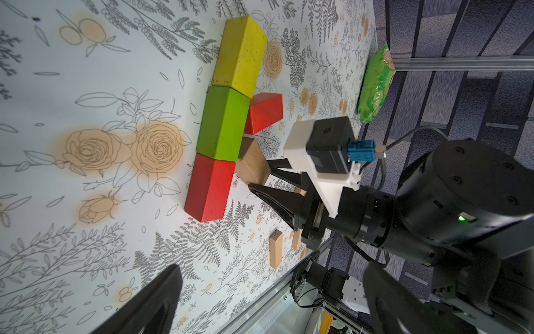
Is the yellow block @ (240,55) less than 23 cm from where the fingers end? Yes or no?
Yes

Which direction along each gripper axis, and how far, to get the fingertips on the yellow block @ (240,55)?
Left: 2.6 cm, then up: 9.5 cm, then forward: 12.4 cm

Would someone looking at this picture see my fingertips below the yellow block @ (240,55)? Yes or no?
Yes

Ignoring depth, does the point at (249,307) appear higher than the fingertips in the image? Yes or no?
No

